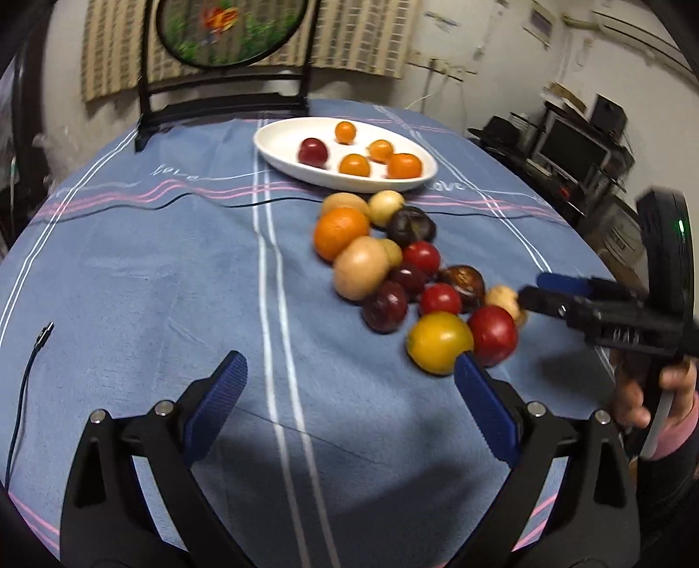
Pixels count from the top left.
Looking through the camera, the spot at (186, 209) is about 9 inches away.
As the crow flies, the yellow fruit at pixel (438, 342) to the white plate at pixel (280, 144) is 14 inches.
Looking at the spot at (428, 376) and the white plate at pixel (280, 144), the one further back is the white plate at pixel (280, 144).
